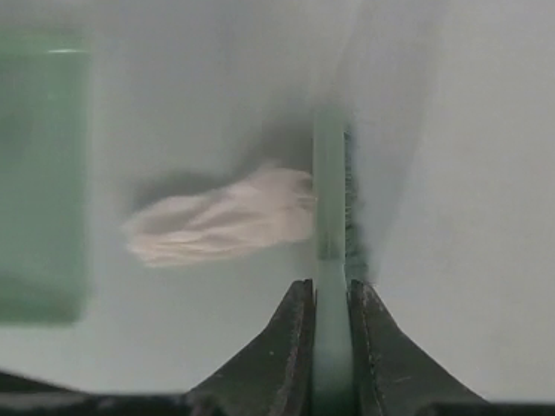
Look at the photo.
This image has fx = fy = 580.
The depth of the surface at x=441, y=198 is twenty-eight centimetres.
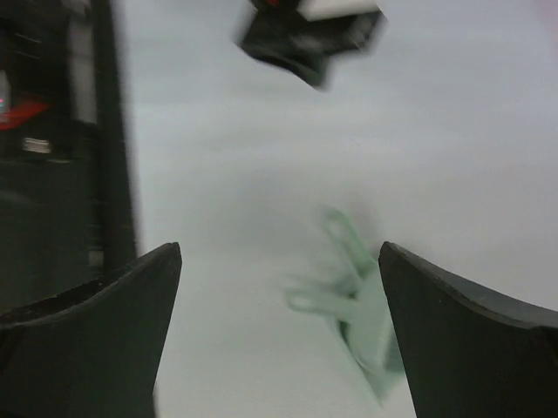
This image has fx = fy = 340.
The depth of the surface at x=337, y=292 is thirty-nine centimetres.
